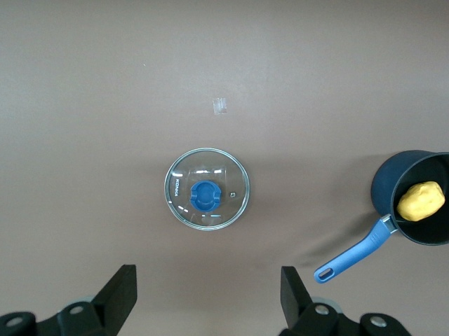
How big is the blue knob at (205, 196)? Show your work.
True span ≈ 5.8 cm
Edges: (205, 180), (205, 211)
Span in the image = 211 − 180 = 31 px
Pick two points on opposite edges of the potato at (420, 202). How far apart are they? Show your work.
True span ≈ 6.2 cm
Edges: (412, 186), (427, 216)
Span in the image = √((427 − 412)² + (216 − 186)²) = 34 px
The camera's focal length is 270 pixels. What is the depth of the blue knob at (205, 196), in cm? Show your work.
Distance from the camera = focal length × true span / span in the image = 270 × 5.8 / 31 = 50.5 cm
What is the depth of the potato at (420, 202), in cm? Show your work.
Distance from the camera = focal length × true span / span in the image = 270 × 6.2 / 34 = 49.2 cm
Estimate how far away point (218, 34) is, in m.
0.494
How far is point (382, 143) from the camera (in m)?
0.531
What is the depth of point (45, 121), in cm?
52.7
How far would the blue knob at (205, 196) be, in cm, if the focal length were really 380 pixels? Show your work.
Distance from the camera = focal length × true span / span in the image = 380 × 5.8 / 31 = 71.1 cm
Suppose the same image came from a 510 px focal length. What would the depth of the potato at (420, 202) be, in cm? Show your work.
Distance from the camera = focal length × true span / span in the image = 510 × 6.2 / 34 = 93.0 cm
